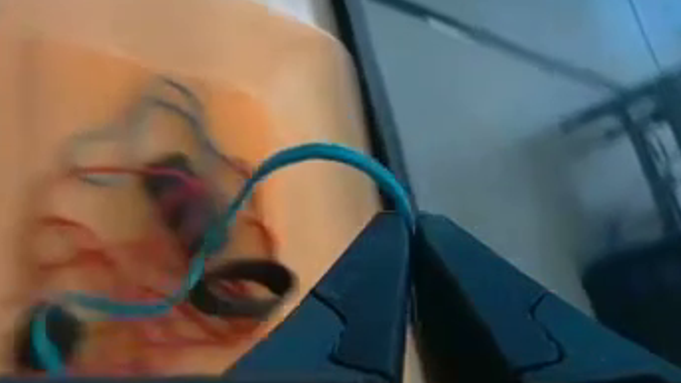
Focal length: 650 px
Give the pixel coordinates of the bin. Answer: (26, 40)
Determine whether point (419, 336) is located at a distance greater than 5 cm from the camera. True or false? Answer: True
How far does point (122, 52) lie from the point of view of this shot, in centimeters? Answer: 33.9 cm
